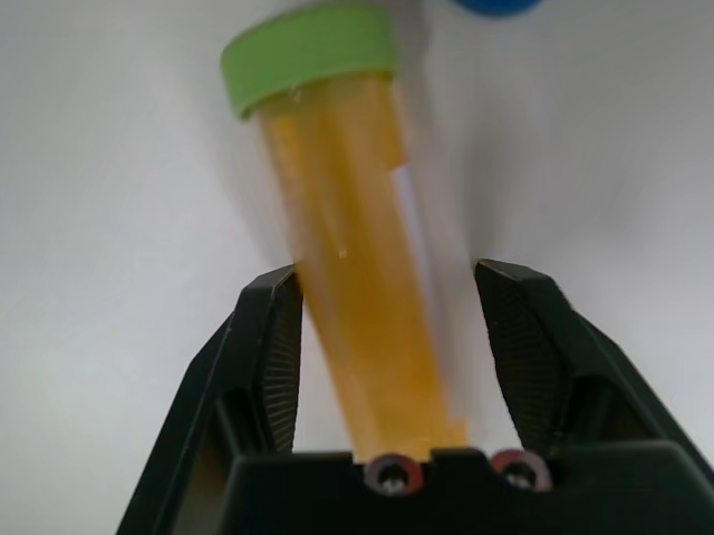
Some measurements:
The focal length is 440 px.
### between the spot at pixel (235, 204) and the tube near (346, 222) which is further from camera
spot at pixel (235, 204)

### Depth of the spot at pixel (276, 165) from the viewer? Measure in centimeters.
9

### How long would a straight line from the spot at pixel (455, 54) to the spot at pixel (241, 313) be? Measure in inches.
3

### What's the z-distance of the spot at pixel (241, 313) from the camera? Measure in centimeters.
8

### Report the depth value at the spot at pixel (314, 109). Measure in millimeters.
75

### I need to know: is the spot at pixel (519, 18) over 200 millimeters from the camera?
No

